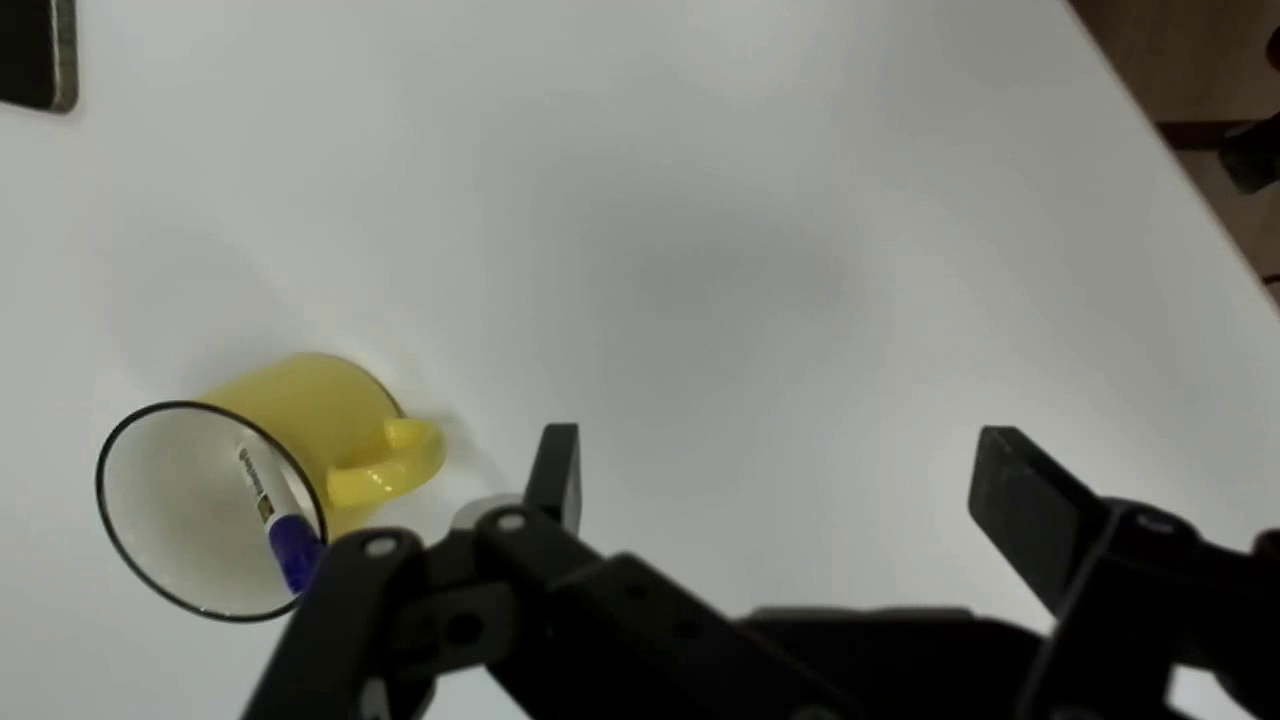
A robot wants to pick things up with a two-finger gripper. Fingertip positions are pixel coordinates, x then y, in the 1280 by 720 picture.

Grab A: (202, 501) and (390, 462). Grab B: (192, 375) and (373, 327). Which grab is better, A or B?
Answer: A

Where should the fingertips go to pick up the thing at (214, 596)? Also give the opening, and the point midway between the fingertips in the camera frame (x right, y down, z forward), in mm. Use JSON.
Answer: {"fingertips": [[209, 365], [353, 548]], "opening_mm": 90, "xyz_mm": [-141, 37, 287]}

